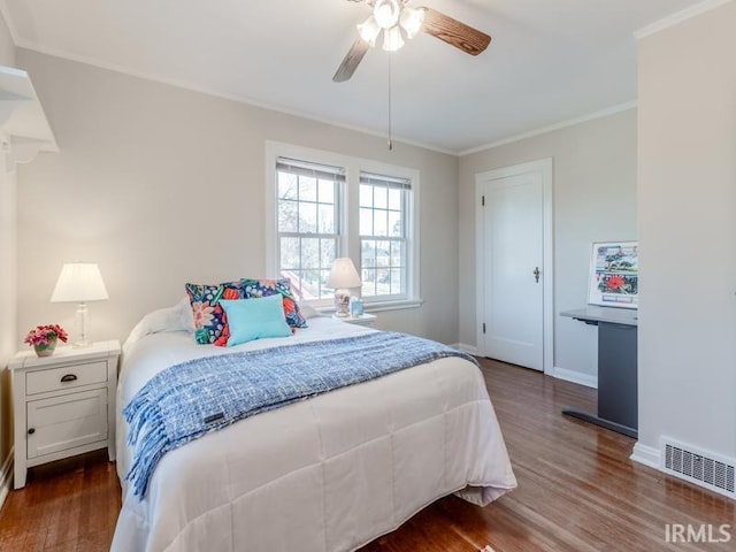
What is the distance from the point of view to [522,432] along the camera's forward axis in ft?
8.50

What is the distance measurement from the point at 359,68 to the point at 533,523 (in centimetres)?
282

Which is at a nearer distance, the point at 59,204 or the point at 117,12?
the point at 117,12

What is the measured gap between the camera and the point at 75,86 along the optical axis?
242 cm

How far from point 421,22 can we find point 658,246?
1785 mm

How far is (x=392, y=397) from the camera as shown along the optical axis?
153 cm

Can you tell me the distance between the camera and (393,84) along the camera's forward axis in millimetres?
2832

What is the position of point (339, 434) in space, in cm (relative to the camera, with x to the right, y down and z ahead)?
(-10, 57, 135)

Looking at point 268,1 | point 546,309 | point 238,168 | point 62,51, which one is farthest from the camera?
point 546,309

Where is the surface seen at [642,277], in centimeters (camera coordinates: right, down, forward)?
(163, 1, 221)

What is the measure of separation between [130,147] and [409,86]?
6.79 feet

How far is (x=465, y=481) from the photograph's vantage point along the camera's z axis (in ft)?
5.58

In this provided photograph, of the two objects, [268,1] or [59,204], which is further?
[59,204]

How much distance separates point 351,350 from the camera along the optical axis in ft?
6.20

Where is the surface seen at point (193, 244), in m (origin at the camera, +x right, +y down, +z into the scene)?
(-1.33, -0.24, 2.86)

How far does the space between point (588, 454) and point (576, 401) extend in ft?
3.09

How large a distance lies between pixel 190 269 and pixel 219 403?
6.18ft

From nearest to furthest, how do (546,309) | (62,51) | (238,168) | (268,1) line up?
(268,1) < (62,51) < (238,168) < (546,309)

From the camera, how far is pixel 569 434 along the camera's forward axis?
8.42 feet

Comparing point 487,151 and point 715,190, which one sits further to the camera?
point 487,151

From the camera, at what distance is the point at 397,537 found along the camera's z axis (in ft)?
5.25

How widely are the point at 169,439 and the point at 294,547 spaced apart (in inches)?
21.6

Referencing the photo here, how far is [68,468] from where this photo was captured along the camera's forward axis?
2.16 meters
